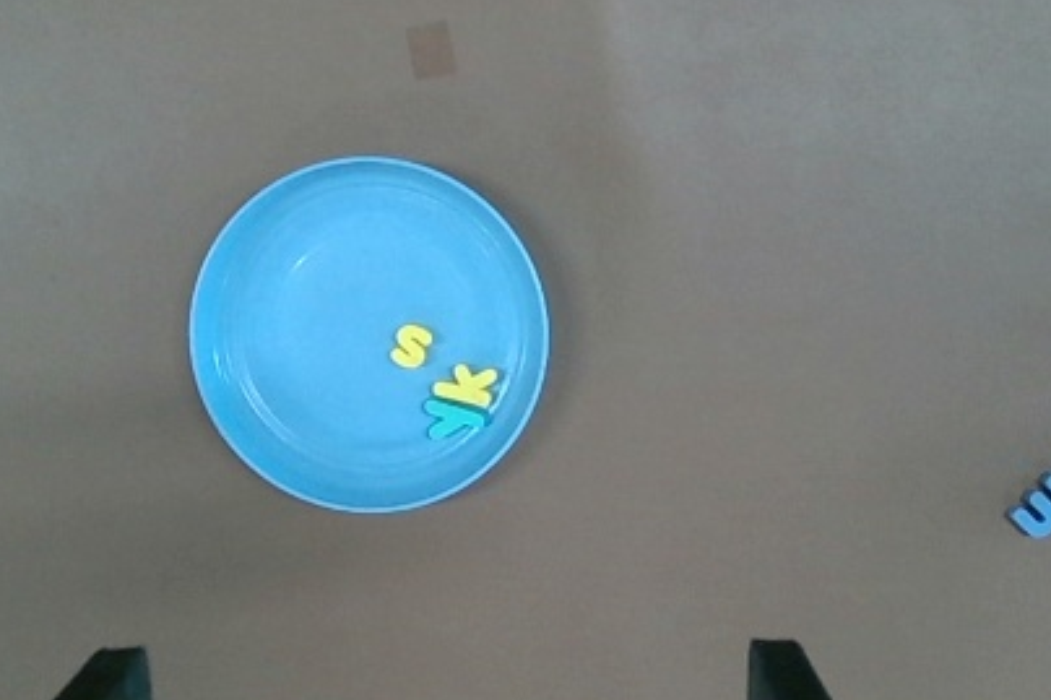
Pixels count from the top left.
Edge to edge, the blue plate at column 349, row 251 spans 7.7 in.
